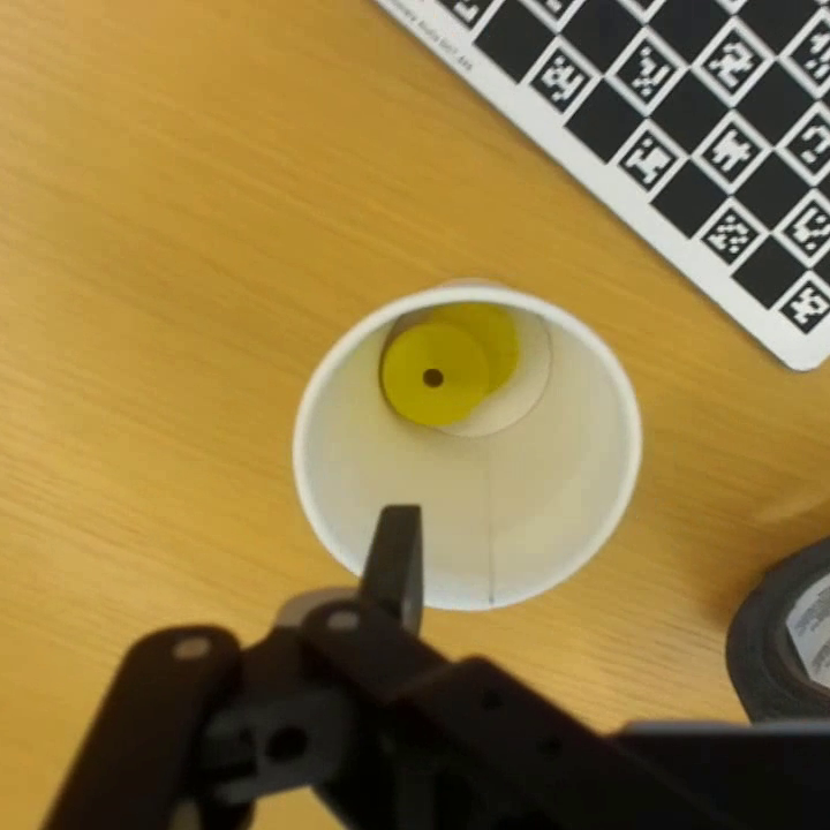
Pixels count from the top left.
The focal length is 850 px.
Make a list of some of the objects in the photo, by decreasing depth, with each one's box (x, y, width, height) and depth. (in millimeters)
1. yellow disc: [380, 320, 110, 107]; 316 mm
2. yellow disc: [429, 303, 91, 90]; 309 mm
3. white paper cup: [293, 284, 349, 326]; 281 mm

